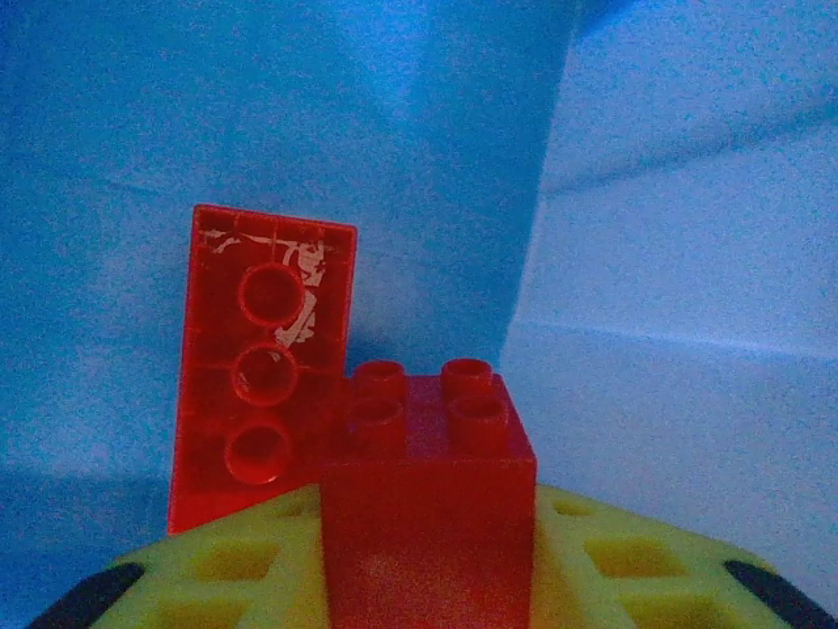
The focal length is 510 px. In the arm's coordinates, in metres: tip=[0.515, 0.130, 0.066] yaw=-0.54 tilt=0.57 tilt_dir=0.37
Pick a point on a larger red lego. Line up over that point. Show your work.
Larger red lego: pixel (428, 478)
Spot straight below the gripper: (428, 510)
Offset right in the image ≈ -0.007 m
Offset up in the image ≈ 0.012 m
Image right, in the arm's axes = (cos(yaw), sin(yaw)) = (cos(-0.54), sin(-0.54)) = (0.858, -0.514)
Image up, in the arm's axes = (-sin(yaw), cos(yaw)) = (0.514, 0.858)
Move = offset right × image right + offset up × image up = -0.007 × (0.858, -0.514) + 0.012 × (0.514, 0.858) = (0.000, 0.014) m
Goal = tip + move = (0.515, 0.130) + (0.000, 0.014) = (0.515, 0.144) m
Distance to move = √(0.000² + 0.014²) = 0.014 m
Lined up to begin with (within 0.02 m)? 0.014 < 0.02, so yes
